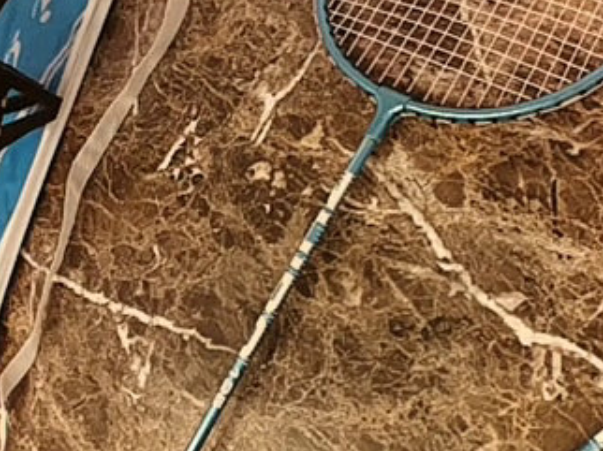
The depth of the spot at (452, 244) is 284 millimetres.
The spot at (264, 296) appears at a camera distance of 330 millimetres.
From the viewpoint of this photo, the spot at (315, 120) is 343 millimetres away.
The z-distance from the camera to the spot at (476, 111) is 284 millimetres.
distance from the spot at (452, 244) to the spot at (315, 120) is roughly 107 millimetres
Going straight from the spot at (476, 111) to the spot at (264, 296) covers 141 millimetres.
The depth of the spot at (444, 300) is 279 millimetres.
